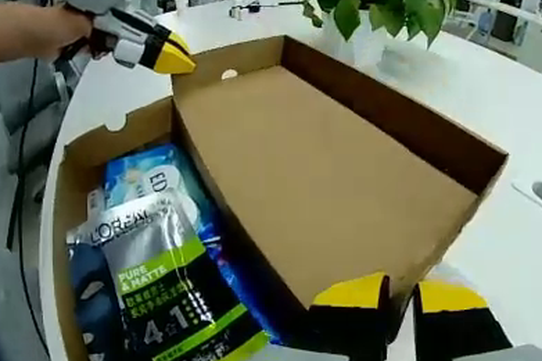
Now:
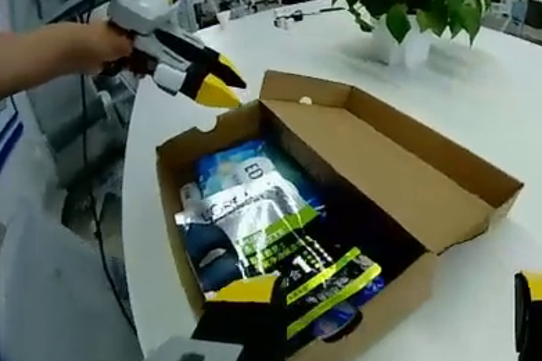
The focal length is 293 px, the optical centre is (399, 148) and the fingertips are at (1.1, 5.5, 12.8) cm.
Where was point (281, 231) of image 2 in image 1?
[163, 268]
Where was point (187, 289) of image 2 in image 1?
[63, 327]
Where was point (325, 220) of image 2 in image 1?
[218, 256]
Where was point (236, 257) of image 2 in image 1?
[113, 295]
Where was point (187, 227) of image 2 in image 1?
[75, 247]
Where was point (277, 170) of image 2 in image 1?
[184, 183]
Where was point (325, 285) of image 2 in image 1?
[202, 348]
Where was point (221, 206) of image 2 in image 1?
[110, 226]
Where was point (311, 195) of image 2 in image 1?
[209, 220]
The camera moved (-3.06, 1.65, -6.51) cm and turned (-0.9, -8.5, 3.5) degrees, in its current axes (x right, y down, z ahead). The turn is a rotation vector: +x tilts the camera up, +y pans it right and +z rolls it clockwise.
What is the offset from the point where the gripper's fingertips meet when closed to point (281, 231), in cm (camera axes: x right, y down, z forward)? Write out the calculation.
Match in image 1: (163, 268)
Lens distortion: too large to triangulate
Depth ≈ 21.8 cm
Right of the camera ≈ -9.6 cm
Down from the camera ≈ 6.7 cm
Offset = (right, down, depth) − fingertips = (-9.6, 6.7, 21.8) − (1.1, 5.5, 12.8) = (-10.7, 1.2, 9.0) cm
Between the fingers? no
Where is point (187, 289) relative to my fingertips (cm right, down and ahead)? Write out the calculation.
Match in image 1: (63, 327)
Lens distortion: too large to triangulate
Depth ≈ 14.8 cm
Right of the camera ≈ -14.9 cm
Down from the camera ≈ 9.9 cm
Offset = (right, down, depth) − fingertips = (-14.9, 9.9, 14.8) − (1.1, 5.5, 12.8) = (-16.0, 4.4, 2.0) cm
Between the fingers? no
